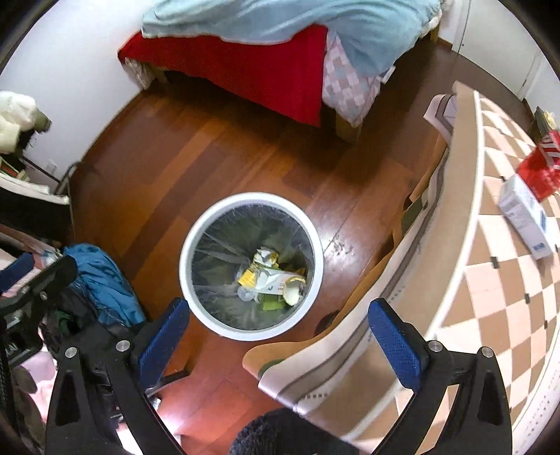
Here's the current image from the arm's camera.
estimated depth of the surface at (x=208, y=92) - 904 millimetres
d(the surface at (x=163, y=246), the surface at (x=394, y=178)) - 803 millimetres
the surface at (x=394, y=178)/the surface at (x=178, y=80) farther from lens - the surface at (x=178, y=80)
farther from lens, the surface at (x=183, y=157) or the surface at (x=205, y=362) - the surface at (x=183, y=157)
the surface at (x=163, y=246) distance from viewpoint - 668 millimetres
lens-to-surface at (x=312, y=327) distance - 530 millimetres
